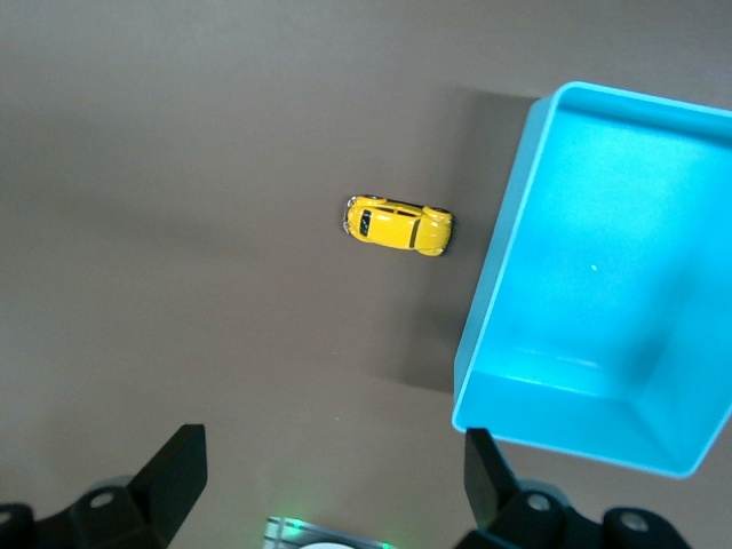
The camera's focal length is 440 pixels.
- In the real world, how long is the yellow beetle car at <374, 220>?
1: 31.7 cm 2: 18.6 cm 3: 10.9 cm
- 3: 10.9 cm
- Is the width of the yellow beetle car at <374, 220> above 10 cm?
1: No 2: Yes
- 1: No
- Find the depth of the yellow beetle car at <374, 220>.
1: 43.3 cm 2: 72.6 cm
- 1: 43.3 cm
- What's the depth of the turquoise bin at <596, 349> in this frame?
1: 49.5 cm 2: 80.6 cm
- 1: 49.5 cm
